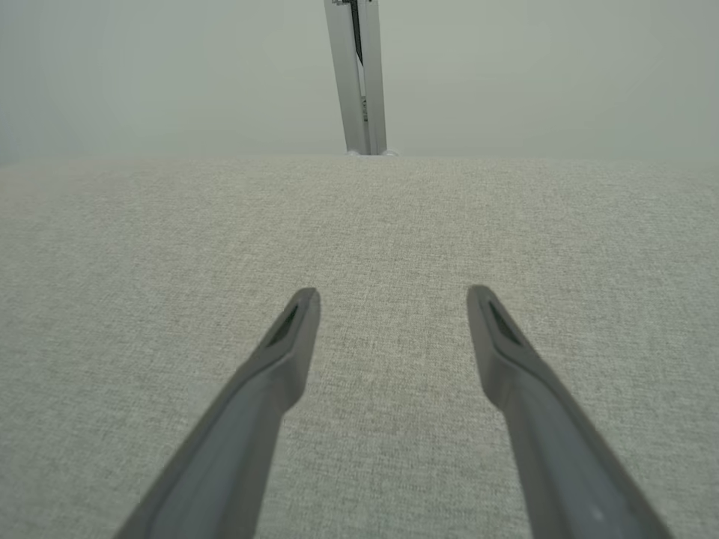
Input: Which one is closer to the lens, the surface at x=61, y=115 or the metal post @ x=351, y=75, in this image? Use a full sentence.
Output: Of the surface at x=61, y=115 and the metal post @ x=351, y=75, the lower depth value goes to the metal post @ x=351, y=75.
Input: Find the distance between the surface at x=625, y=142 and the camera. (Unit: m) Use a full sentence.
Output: In this image, the depth of the surface at x=625, y=142 is roughly 0.556 metres.
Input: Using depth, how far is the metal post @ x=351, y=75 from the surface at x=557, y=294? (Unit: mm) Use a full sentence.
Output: The distance separating the metal post @ x=351, y=75 and the surface at x=557, y=294 is roughly 536 millimetres.
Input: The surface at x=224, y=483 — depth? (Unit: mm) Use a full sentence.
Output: From the lens, the surface at x=224, y=483 is about 58 millimetres away.
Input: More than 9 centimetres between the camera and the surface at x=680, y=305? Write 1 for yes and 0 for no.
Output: 1
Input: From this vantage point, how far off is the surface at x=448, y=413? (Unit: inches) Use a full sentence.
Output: The camera sees the surface at x=448, y=413 at a depth of 6.0 inches.
